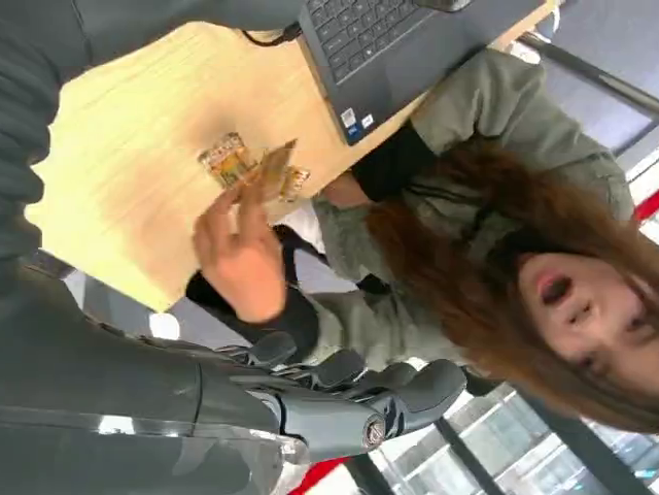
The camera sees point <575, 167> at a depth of 61cm.
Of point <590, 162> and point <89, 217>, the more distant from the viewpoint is point <590, 162>.
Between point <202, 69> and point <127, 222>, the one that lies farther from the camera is point <127, 222>.
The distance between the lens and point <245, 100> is 49cm.
